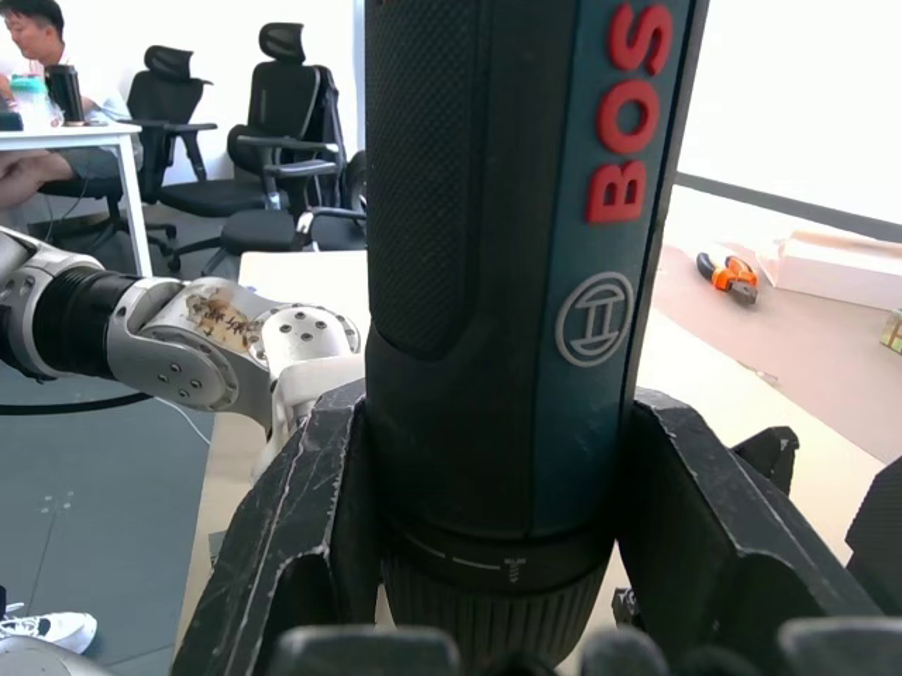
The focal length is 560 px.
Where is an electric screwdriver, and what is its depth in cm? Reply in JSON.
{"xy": [527, 119], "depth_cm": 5.4}
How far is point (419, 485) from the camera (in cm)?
7.2
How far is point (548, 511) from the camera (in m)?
0.07
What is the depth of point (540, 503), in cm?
6.9
